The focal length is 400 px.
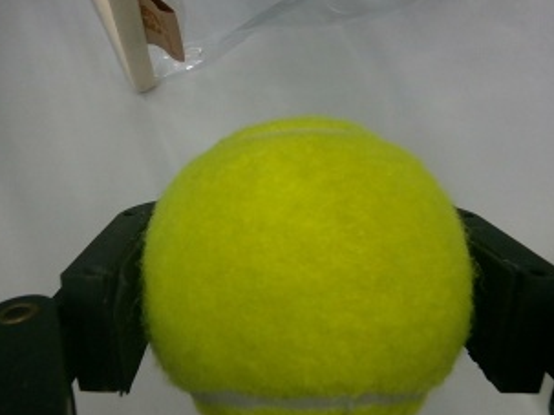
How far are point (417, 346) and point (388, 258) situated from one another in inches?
0.55

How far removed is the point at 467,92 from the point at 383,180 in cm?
16.6

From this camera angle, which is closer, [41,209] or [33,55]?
[41,209]

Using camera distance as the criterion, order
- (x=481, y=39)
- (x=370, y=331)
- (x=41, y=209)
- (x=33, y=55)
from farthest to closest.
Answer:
(x=481, y=39)
(x=33, y=55)
(x=41, y=209)
(x=370, y=331)

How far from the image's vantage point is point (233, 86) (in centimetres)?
19.1

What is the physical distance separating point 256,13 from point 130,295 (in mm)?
178

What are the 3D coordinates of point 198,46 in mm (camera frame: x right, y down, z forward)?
(-39, -80, 196)

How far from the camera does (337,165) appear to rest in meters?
0.063

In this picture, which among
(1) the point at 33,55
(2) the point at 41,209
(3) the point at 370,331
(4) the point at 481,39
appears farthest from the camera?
(4) the point at 481,39

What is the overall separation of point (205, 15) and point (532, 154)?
17.5 centimetres

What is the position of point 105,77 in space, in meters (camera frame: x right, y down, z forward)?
(-0.083, -0.063, 0.187)

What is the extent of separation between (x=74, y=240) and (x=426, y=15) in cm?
20.7

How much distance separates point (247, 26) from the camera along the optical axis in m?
0.202

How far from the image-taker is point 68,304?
2.56 inches

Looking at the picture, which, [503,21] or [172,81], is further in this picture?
[503,21]

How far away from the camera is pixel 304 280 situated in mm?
57

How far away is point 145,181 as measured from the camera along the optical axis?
174 millimetres

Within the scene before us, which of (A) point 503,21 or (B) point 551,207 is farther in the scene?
(A) point 503,21

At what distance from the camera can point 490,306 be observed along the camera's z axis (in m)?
0.076

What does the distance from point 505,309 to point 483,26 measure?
0.194m

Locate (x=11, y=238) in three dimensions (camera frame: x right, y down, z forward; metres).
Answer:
(-0.111, 0.013, 0.162)

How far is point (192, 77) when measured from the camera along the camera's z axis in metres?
0.190

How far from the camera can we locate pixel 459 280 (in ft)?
0.215
